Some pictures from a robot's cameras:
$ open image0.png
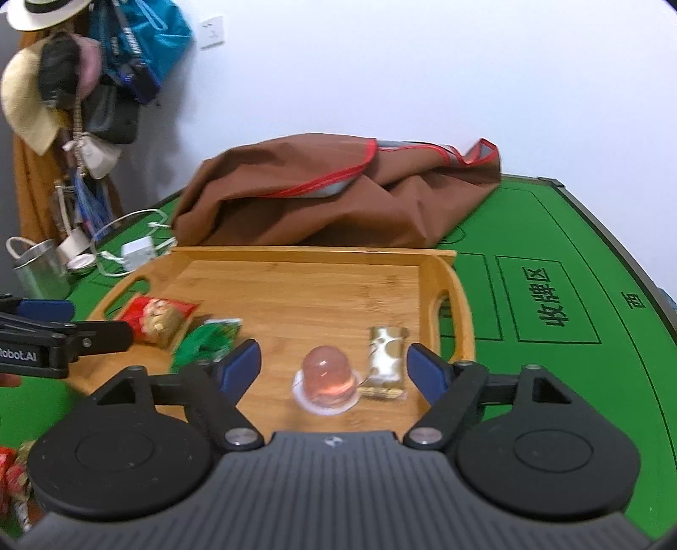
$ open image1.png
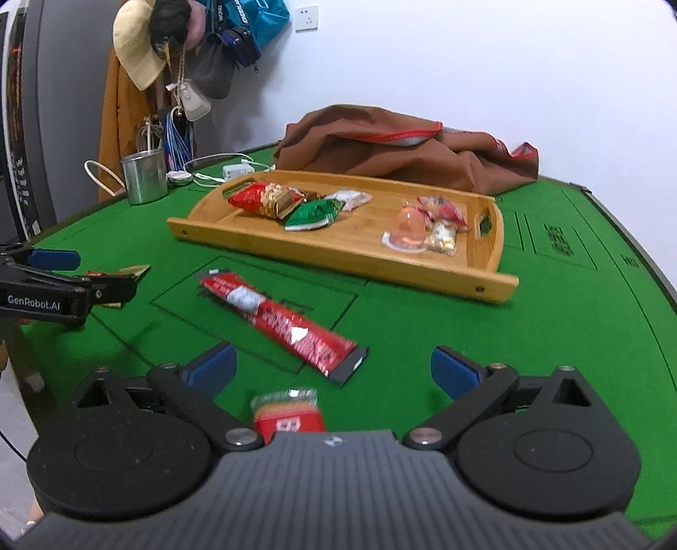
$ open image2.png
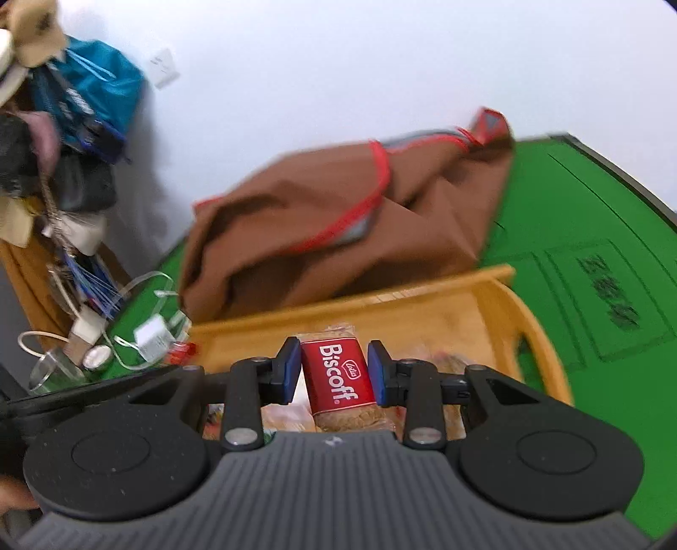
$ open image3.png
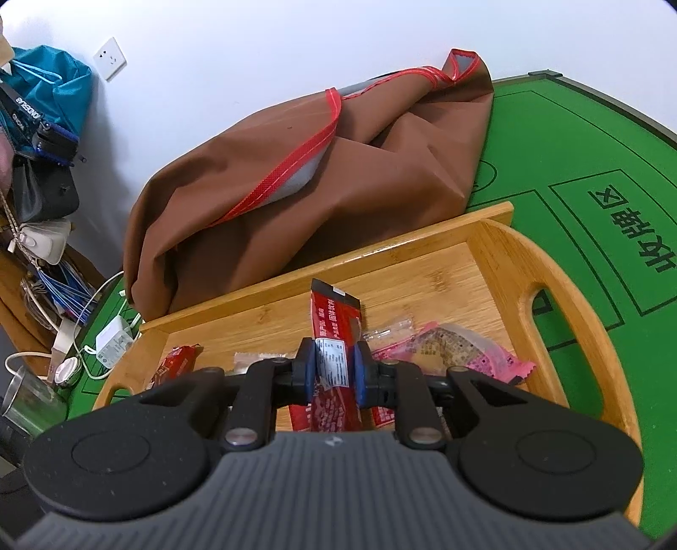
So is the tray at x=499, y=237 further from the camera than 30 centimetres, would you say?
nope
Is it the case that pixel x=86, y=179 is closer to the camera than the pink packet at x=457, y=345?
nope
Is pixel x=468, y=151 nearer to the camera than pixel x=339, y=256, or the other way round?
pixel x=339, y=256
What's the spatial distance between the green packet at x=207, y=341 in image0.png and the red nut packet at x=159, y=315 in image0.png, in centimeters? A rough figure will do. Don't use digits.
six centimetres
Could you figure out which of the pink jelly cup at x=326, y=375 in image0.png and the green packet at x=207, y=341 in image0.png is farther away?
the green packet
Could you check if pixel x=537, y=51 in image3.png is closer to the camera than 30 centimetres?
nope
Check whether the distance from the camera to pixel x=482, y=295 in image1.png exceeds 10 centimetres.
yep
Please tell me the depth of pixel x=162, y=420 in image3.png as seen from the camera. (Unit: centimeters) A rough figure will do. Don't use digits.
six centimetres
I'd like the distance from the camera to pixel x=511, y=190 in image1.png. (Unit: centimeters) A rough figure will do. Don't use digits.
fifty-eight centimetres
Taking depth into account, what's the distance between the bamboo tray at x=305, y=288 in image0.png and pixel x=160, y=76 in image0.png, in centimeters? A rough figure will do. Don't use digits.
eighty-five centimetres
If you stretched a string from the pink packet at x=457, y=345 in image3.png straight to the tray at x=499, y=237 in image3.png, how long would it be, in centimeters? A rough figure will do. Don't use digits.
nine centimetres
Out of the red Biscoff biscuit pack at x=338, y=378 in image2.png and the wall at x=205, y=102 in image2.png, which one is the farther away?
the wall
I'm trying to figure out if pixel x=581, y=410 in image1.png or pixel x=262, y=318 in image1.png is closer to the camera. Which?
pixel x=581, y=410 in image1.png
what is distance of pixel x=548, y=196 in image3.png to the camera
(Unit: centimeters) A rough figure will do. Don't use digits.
twenty-three centimetres
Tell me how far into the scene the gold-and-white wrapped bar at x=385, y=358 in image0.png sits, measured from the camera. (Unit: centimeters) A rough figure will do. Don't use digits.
twenty-two centimetres
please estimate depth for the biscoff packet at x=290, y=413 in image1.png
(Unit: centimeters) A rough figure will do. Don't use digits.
fifteen centimetres
